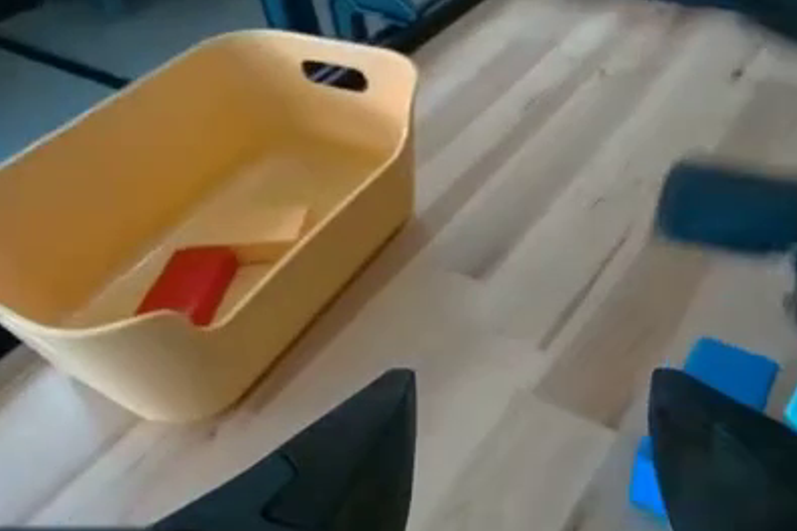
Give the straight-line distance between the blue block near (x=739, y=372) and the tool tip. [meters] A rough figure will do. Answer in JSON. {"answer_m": 0.15}
